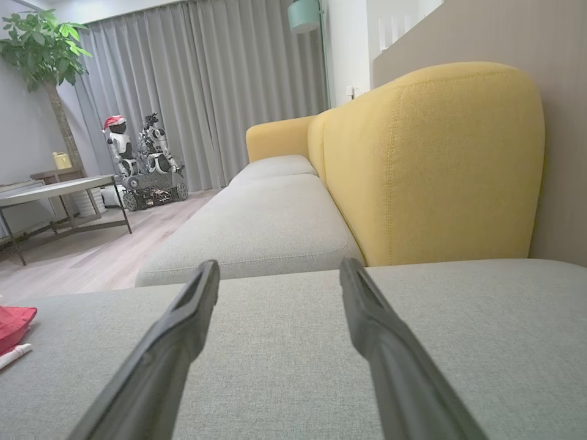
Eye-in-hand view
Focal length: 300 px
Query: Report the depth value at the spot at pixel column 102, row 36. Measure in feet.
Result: roughly 11.2 feet
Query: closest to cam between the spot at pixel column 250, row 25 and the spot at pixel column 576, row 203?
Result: the spot at pixel column 576, row 203
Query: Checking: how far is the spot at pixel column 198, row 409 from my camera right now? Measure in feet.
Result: roughly 0.8 feet
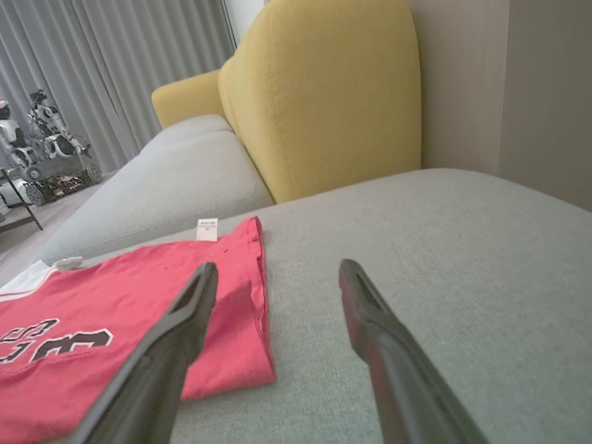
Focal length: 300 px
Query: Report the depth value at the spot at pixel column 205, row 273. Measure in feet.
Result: roughly 0.3 feet
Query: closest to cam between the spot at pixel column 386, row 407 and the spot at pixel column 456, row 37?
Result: the spot at pixel column 386, row 407
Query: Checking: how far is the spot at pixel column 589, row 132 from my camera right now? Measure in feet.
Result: roughly 1.8 feet
